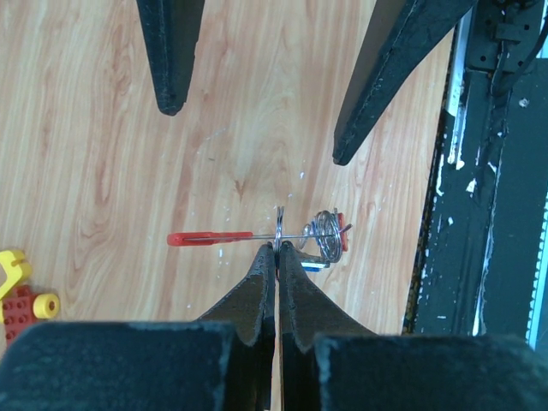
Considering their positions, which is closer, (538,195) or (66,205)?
(538,195)

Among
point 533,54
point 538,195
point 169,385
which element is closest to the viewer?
point 169,385

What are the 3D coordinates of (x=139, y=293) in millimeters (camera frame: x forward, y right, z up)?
(424, -154, -100)

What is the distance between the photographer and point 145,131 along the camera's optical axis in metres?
0.43

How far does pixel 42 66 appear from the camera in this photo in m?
0.44

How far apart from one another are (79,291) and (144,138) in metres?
0.19

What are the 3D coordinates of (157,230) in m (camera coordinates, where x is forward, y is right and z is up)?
(0.424, -0.132, -0.029)

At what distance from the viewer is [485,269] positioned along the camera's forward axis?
0.39 metres

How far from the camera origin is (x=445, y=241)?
40.0 cm

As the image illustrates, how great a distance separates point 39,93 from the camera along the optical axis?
440mm

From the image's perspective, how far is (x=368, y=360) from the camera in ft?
0.10

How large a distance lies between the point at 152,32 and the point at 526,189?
42.3 centimetres

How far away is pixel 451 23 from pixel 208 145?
13.98 inches

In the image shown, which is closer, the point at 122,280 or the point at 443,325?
the point at 443,325

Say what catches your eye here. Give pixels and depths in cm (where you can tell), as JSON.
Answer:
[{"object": "black base rail", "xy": [503, 171], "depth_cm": 39.5}, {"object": "keyring", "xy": [211, 237]}]

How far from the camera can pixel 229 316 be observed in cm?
7.9

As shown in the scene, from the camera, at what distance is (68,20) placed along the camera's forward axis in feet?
1.45

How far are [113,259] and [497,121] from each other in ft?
1.50
